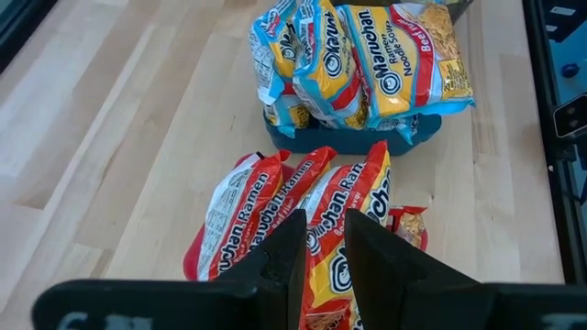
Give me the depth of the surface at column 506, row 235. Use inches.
Around 13.1 inches.

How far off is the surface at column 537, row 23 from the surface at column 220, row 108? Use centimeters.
Roughly 51.4 centimeters.

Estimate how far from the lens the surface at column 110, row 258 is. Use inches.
Roughly 11.9 inches.

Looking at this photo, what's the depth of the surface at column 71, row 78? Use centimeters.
About 38.7 centimeters from the camera.

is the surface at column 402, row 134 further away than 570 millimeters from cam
No

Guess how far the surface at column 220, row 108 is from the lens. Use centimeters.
The camera is 37.9 centimeters from the surface at column 220, row 108.

